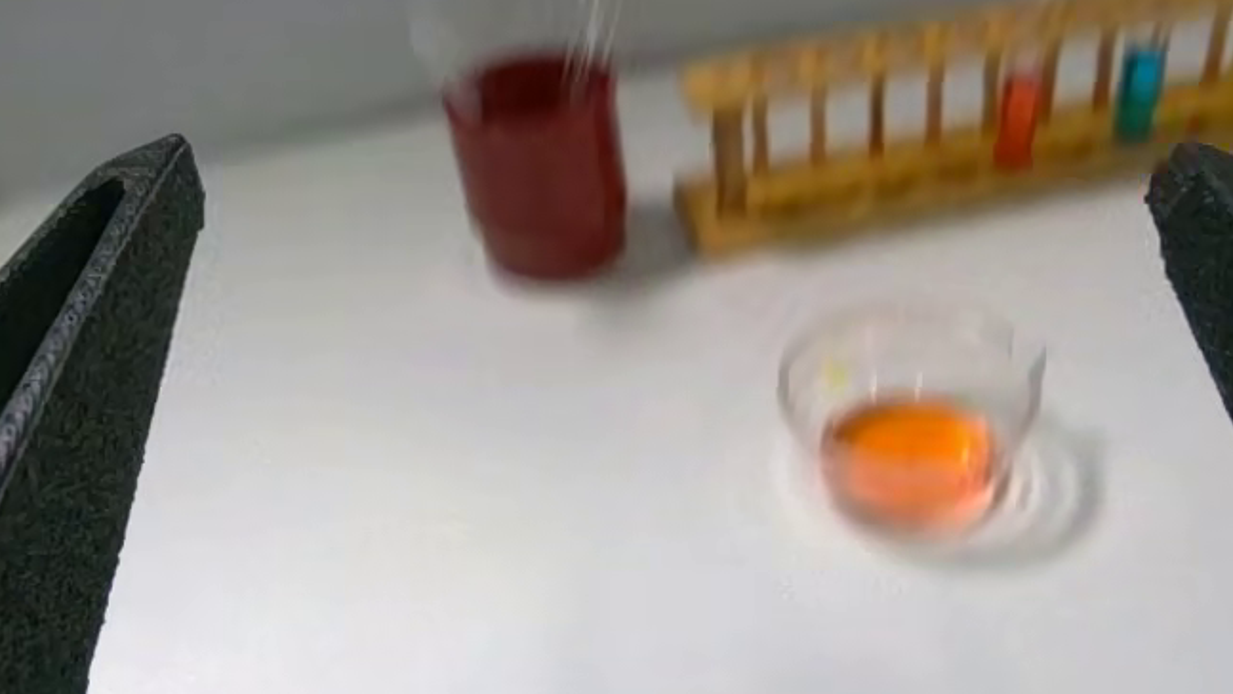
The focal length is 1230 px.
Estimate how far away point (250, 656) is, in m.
0.41
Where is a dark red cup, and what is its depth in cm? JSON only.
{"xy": [559, 244], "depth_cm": 56.3}
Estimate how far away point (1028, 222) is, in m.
0.55
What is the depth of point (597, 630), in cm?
40.1
